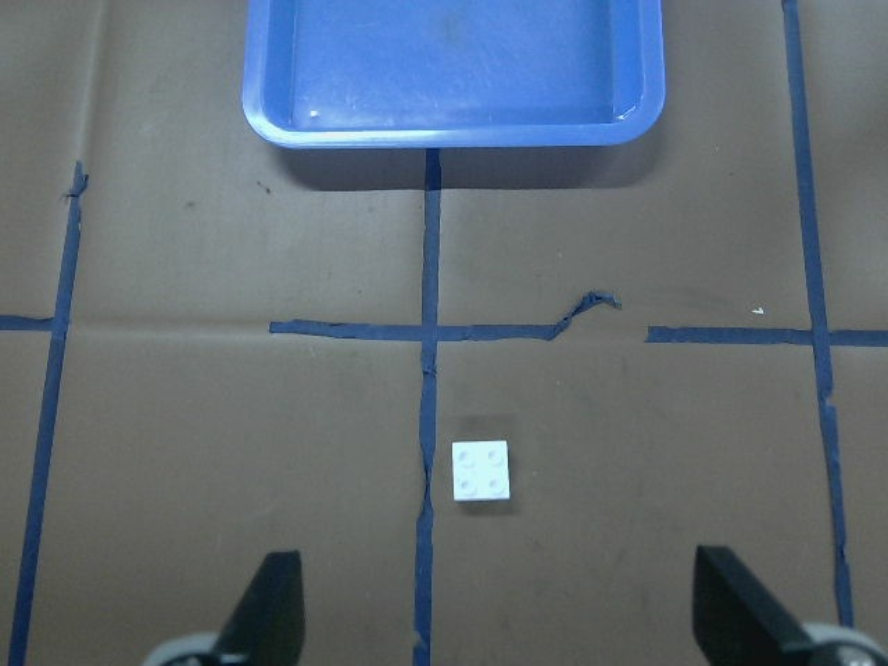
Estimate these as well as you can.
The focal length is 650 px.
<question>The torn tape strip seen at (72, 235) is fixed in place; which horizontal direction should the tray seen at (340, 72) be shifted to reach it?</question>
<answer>left</answer>
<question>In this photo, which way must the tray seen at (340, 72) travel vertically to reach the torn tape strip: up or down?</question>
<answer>down</answer>
